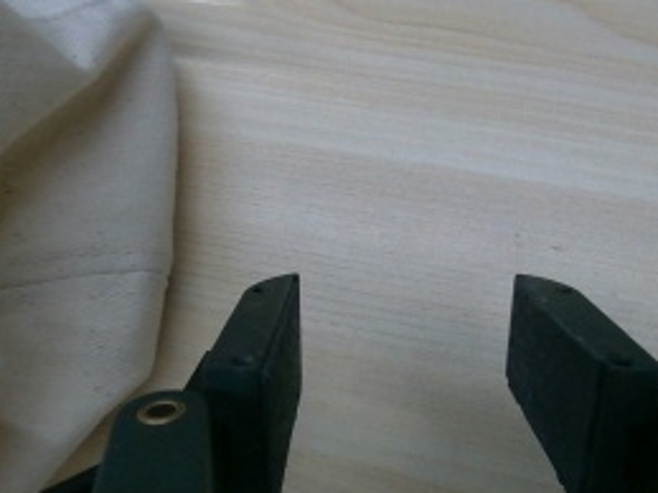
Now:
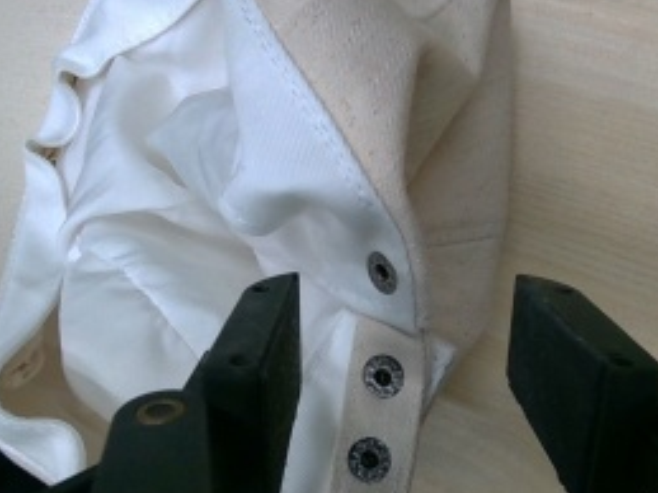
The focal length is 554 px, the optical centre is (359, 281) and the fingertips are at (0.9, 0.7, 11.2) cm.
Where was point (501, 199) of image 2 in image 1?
[157, 231]
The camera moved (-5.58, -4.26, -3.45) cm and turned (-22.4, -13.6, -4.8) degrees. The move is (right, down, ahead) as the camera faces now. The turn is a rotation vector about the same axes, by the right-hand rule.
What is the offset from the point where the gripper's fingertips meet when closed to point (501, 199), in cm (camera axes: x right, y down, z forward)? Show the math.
Same point in image 1: (157, 231)
Lens distortion: small
Without the rotation = (157, 231) rotated by (22.4, 13.6, 4.8) degrees = (297, -12)
Shift in y = -12 - 199 = -211 px
Pixels from centre = -12 - 281 = -293 px
Depth = (focal length * move down - pixels from centre * move ahead) / shift = (554 * (-4.26) - (-293) * (-3.45)) / (-211) = (-2360.04 - 1010.85) / (-211) = -3370.89 / (-211) = 16.0 cm
Right of the camera = (x - centre x) * depth / focal length = (501 - 359) * 16.0 / 554 = 4.1 cm
Down from the camera = (y - centre y) * depth / focal length = (199 - 281) * 16.0 / 554 = -2.4 cm
Offset = (right, down, depth) - fingertips = (4.1, -2.4, 16.0) - (0.9, 0.7, 11.2) = (3.2, -3.1, 4.8) cm
Would the fingertips close on that exact spot? no
